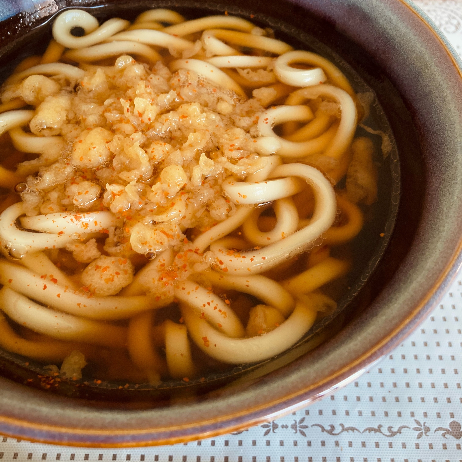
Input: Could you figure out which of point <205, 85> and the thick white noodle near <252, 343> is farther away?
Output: point <205, 85>
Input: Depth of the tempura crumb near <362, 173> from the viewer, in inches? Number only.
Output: 9.3
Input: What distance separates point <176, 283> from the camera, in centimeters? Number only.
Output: 21.2
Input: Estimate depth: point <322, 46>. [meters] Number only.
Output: 0.266
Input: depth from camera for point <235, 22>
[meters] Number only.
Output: 0.277
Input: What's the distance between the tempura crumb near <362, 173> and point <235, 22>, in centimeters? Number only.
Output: 10.1
